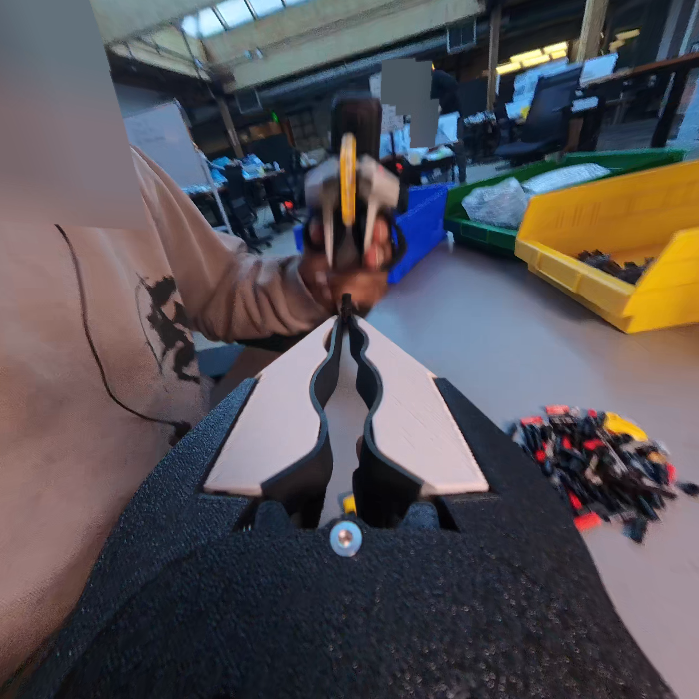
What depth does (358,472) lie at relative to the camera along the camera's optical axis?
0.223 meters

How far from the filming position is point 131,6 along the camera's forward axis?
4030 millimetres

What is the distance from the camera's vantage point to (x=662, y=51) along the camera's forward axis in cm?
426.6

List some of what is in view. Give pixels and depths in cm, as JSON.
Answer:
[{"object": "small black pin", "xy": [346, 304], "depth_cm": 14.5}]

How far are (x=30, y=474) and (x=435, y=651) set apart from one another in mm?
230

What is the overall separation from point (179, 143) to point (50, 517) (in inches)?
131.83

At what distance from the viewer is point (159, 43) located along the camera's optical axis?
16.132 ft

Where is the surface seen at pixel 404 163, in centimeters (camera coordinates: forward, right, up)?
(237.2, 44.3, 150.3)

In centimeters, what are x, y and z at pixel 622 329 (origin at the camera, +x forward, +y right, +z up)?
(29.2, 27.2, 2.0)

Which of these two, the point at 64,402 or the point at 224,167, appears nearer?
the point at 64,402

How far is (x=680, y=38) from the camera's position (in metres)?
4.040

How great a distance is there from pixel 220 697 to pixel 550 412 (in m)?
0.265

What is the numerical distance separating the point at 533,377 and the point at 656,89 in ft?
21.295

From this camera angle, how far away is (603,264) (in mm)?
337

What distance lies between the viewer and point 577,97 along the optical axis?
286.6 cm

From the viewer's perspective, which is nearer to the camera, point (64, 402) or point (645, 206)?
point (64, 402)

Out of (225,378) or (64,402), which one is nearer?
(64,402)

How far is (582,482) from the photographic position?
0.606 feet
